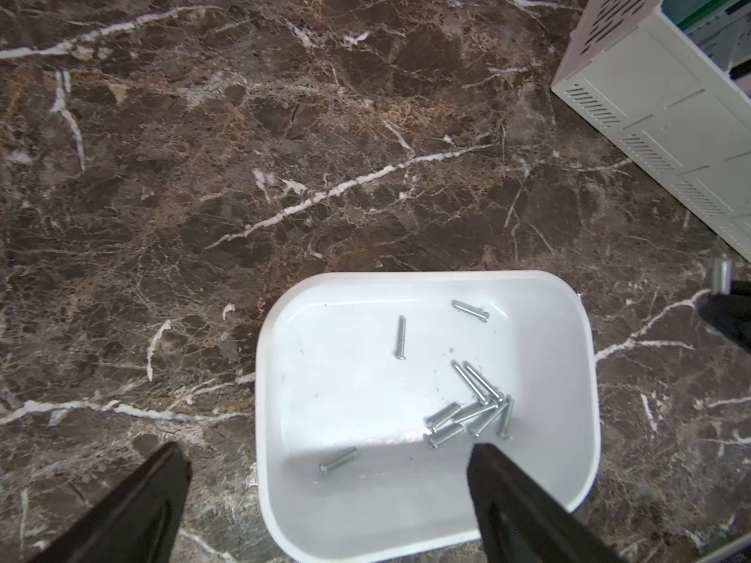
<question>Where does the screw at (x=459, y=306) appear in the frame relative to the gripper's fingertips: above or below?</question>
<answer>Above</answer>
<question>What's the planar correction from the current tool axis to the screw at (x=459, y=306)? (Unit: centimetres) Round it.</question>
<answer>Right: 12 centimetres, down: 6 centimetres</answer>
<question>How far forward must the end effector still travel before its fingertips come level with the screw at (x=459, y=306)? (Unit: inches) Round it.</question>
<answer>7 inches</answer>
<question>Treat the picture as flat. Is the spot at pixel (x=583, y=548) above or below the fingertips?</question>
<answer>Below</answer>
